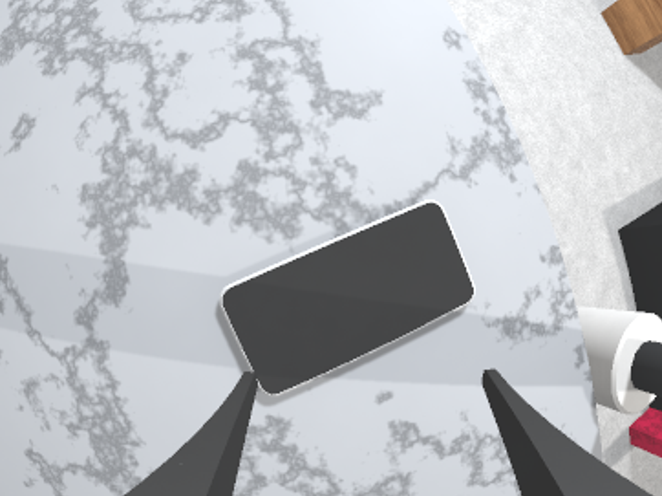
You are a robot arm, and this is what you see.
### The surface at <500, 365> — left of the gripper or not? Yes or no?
no

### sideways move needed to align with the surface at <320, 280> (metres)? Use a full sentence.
Relative to the jaws, the side-to-side position of the surface at <320, 280> is 0.022 m to the left.

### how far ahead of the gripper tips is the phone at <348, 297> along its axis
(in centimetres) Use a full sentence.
The along-axis distance from the fingertips to the phone at <348, 297> works out to 10.0 cm.

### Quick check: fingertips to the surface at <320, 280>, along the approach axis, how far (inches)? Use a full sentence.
The remaining forward travel before the fingers are even with the surface at <320, 280> is 4.0 in.

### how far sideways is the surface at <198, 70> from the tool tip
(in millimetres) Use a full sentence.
Compared with the fingertips, the surface at <198, 70> sits off to the side by 105 mm to the left.

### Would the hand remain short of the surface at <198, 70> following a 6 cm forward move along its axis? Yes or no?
yes

